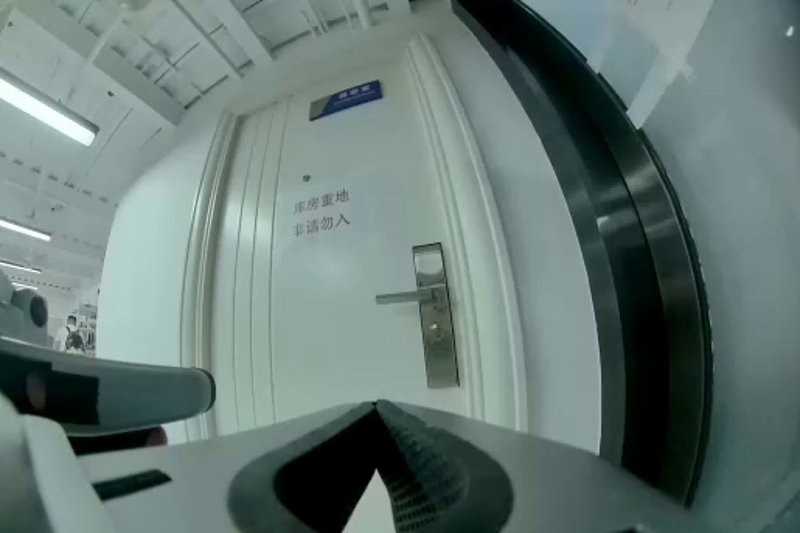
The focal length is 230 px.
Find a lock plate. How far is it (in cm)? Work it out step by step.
Location: (431, 316)
Opposite edges: (425, 244), (444, 387)
Span in the image = sqrt((444 - 425)^2 + (387 - 244)^2) = 144 px
True span: about 33.0 cm
Depth = focal length * true span / span in the image = 230 * 33.0 / 144 = 52.7 cm
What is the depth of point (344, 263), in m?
0.612
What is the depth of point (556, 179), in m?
0.451
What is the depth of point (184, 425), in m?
0.662
